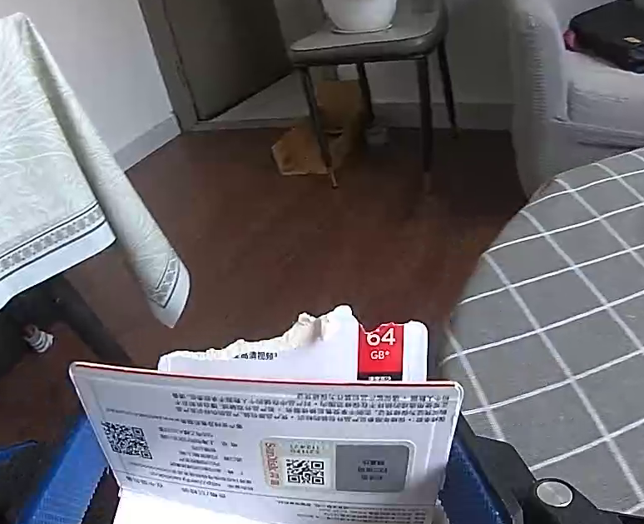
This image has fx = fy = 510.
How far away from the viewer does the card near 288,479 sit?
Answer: about 9.7 cm
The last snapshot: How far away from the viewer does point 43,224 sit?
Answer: about 49.2 cm
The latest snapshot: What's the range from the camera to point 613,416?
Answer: about 17.4 cm
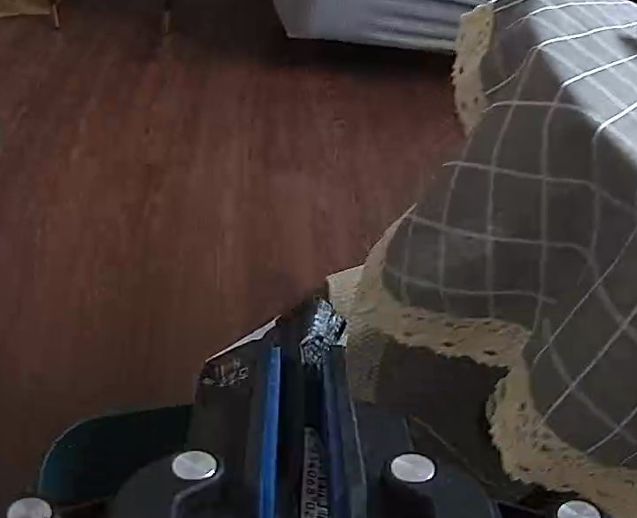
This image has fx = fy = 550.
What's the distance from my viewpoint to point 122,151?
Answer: about 93.0 cm
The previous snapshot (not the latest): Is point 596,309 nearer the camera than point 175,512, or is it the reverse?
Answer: point 175,512
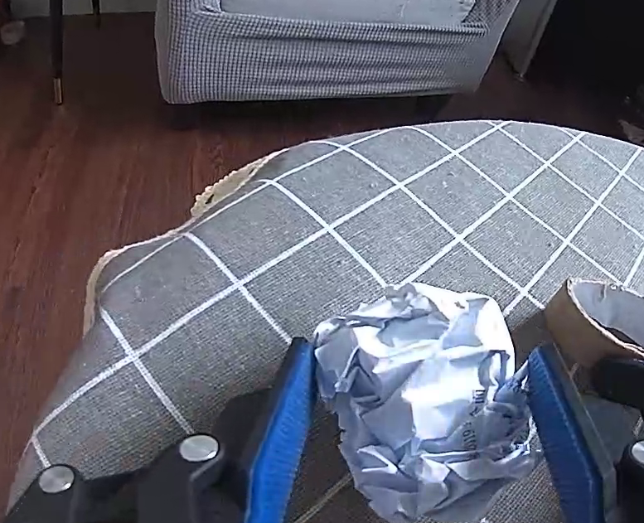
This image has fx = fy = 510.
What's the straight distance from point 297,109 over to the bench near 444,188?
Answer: about 95.8 cm
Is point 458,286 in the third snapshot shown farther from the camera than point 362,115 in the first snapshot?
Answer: no
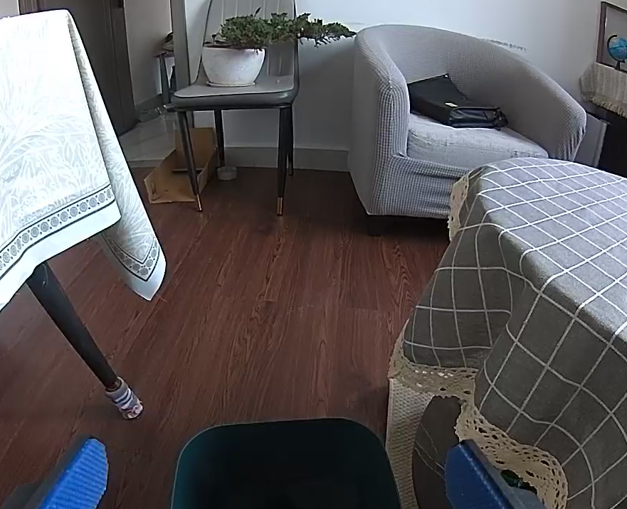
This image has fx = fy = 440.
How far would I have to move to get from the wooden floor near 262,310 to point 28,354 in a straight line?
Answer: about 61.1 cm
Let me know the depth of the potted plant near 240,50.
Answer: about 136.2 cm
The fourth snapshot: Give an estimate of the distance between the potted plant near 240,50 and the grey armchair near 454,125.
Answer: about 74.1 cm
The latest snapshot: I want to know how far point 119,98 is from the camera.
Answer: about 254.1 cm
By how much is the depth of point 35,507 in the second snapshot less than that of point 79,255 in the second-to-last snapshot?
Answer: 73.0 cm
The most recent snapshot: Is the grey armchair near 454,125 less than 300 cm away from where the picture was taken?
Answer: yes
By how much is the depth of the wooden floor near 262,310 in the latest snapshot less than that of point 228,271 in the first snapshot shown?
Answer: 20.1 cm
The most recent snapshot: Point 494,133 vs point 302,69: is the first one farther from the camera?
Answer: no
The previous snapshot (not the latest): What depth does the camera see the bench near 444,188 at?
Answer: about 20.8 cm
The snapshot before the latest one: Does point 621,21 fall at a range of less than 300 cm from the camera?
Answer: yes
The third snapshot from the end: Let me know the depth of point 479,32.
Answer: about 39.3 cm
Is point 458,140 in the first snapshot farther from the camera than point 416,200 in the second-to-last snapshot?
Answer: yes
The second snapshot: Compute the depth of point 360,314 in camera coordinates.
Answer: about 43.7 cm
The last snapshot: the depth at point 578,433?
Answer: about 26.7 cm
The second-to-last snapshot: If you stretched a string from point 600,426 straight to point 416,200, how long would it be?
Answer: about 13.4 cm
